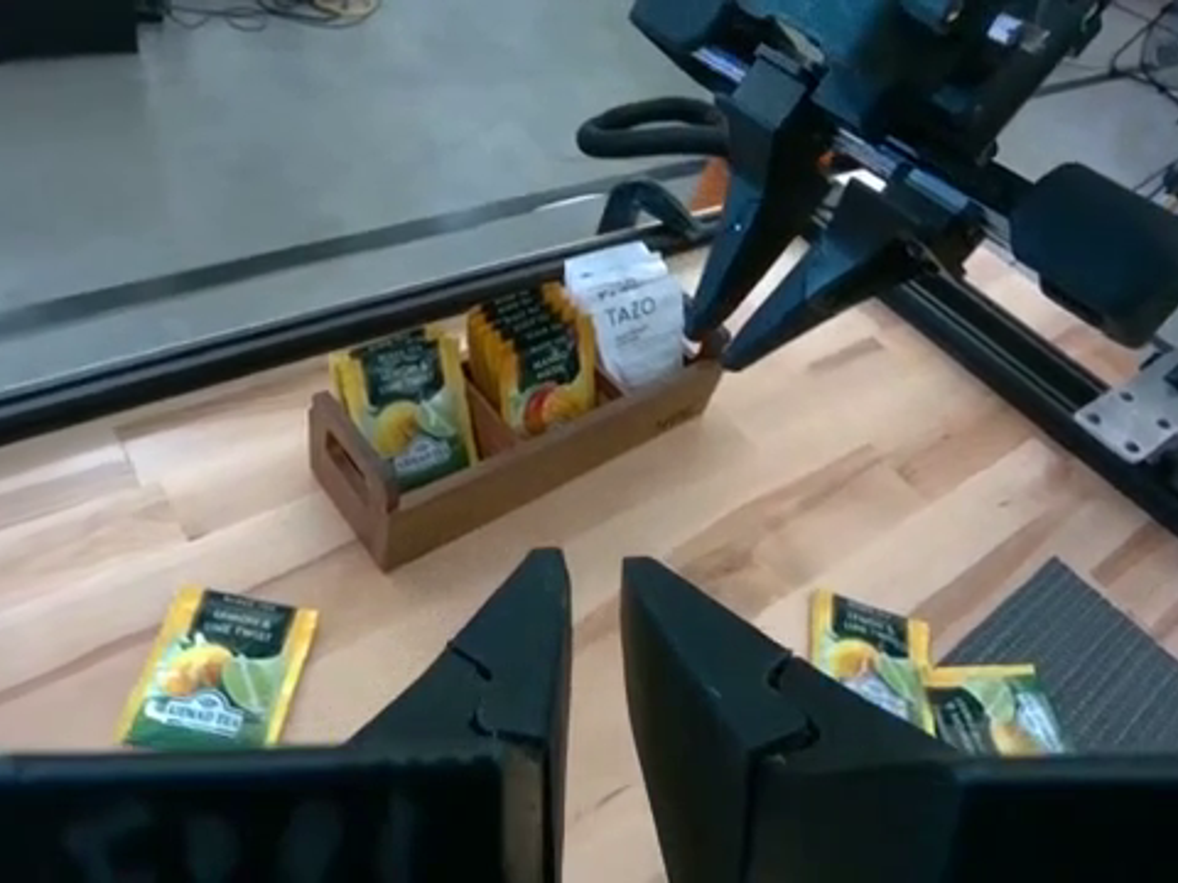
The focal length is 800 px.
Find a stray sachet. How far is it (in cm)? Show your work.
Location: (222, 670)
Edges: (150, 654), (290, 700)
Span in pixels = √((290 − 150)² + (700 − 654)²) = 147 px
Real span ≈ 6.5 cm
Distance = focal length × real span / span in pixels = 800 × 6.5 / 147 = 35.4 cm
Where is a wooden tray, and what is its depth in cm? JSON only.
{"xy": [408, 523], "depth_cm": 38.3}
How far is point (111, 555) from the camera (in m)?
0.38
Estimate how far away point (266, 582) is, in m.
0.39
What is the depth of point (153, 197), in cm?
191.6
